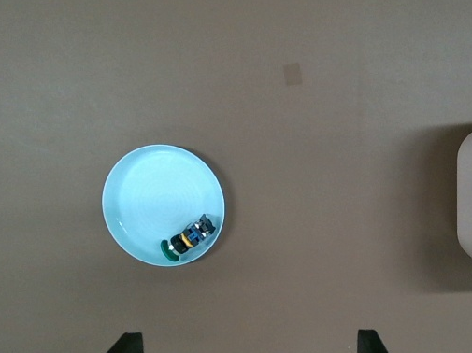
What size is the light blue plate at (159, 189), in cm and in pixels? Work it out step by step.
Actual size: about 18.5 cm
Edges: (102, 205), (223, 205)
Size in the image = 223 - 102 = 121 px
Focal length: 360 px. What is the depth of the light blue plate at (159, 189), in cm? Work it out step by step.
Depth = focal length * actual size / size in the image = 360 * 18.5 / 121 = 55.0 cm
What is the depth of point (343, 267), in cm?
55.8
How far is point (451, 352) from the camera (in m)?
0.57
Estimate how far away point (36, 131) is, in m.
0.55
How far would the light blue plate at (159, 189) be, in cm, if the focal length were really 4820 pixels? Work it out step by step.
Depth = focal length * actual size / size in the image = 4820 * 18.5 / 121 = 736.9 cm
